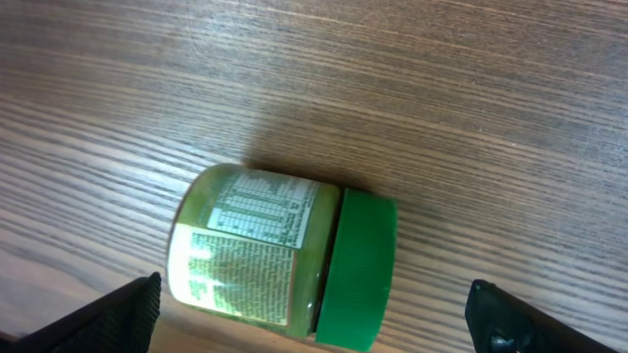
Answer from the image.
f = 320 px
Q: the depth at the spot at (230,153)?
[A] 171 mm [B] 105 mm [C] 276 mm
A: A
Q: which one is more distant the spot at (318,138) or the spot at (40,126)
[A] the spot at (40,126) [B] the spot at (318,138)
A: A
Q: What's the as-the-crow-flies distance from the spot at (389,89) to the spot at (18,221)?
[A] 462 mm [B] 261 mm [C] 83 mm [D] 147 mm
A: B
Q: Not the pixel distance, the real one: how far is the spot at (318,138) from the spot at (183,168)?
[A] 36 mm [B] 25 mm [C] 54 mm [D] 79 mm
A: D
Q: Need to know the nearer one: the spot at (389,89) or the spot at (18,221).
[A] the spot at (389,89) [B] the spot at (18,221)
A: A
